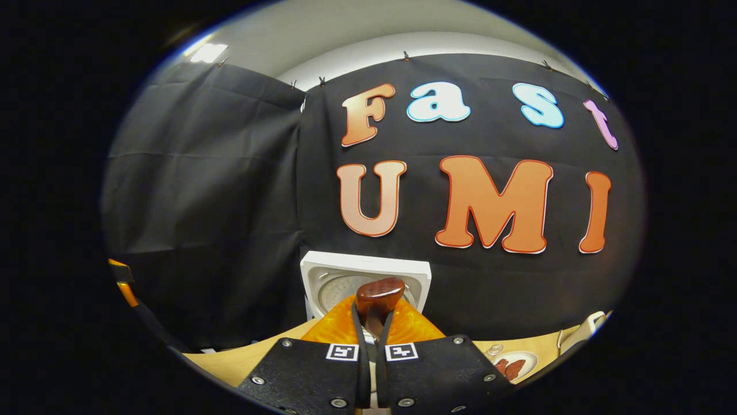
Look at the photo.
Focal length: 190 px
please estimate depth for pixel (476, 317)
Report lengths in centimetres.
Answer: About 46.7 centimetres
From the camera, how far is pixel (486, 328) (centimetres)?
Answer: About 43.9 centimetres
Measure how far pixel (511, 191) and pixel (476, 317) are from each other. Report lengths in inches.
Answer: About 19.7 inches
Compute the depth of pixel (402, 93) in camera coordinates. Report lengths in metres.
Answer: About 0.602 metres
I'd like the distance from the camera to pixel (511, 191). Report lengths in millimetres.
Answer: About 430 millimetres
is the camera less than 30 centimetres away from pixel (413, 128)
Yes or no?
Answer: No
